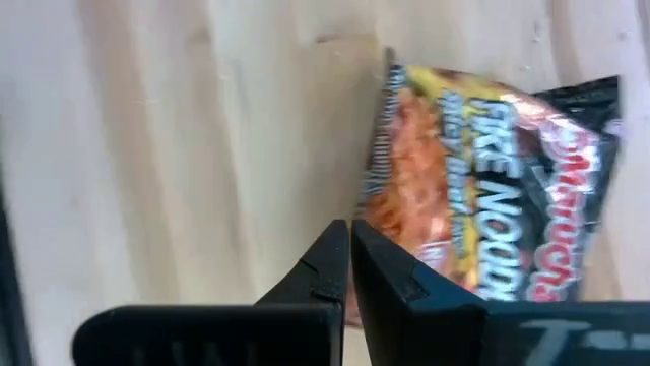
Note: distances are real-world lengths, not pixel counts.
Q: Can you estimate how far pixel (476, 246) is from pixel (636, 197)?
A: About 10.2 cm.
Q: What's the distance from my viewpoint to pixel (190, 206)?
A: About 18.3 cm from the camera.
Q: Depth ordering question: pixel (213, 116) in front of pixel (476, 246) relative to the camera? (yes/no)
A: No
